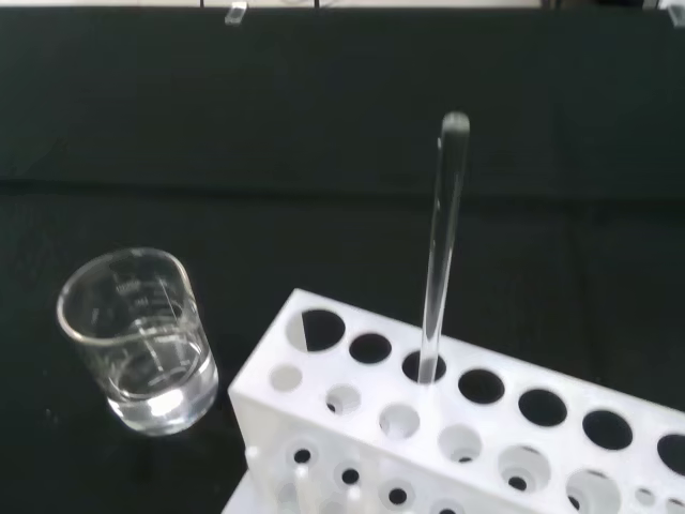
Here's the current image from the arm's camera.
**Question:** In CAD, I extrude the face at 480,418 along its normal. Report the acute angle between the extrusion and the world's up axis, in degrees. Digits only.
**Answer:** 1

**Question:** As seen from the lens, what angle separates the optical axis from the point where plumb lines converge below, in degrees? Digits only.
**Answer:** 44

